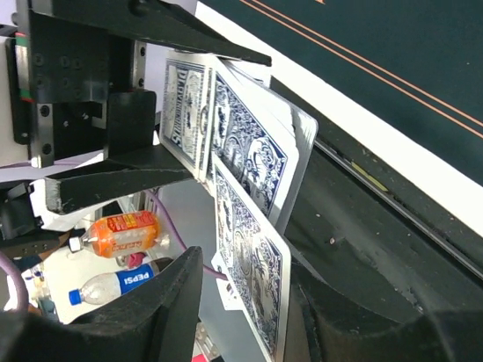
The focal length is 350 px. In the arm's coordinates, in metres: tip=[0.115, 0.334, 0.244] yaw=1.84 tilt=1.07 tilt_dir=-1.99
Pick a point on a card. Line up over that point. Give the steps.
Card: at (255, 254)
Going straight down, the gripper lands at: (249, 250)
Error right in the image ≈ 0.006 m
Error up in the image ≈ 0.000 m
Image right, in the arm's axes = (cos(yaw), sin(yaw)) = (cos(1.84), sin(1.84)) = (-0.266, 0.964)
Image up, in the arm's axes = (-sin(yaw), cos(yaw)) = (-0.964, -0.266)
Move = error right · image right + error up · image up = 0.006 · (-0.266, 0.964) + 0.000 · (-0.964, -0.266) = (-0.002, 0.006) m
New position = tip + move = (0.115, 0.334) + (-0.002, 0.006) = (0.113, 0.340) m
Distance to move = √((-0.002)² + 0.006²) = 0.006 m
Already lined up (within 0.02 m)? 0.006 < 0.02, so yes
